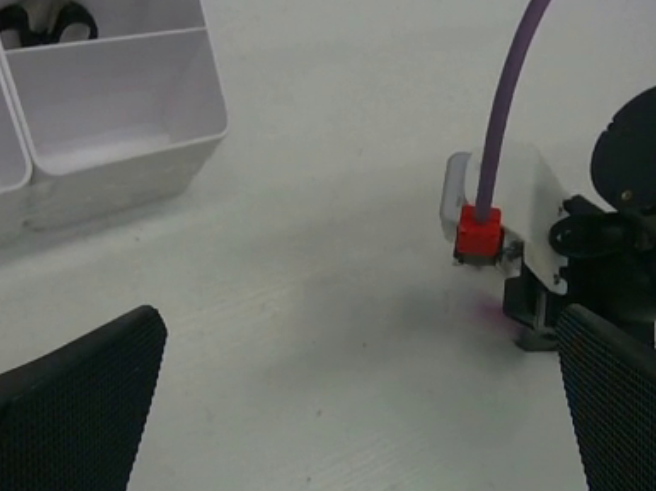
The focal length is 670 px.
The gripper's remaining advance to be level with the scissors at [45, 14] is 22 cm.
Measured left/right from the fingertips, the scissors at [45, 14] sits 16 cm left.
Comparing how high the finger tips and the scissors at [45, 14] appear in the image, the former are lower.
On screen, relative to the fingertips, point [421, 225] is higher.
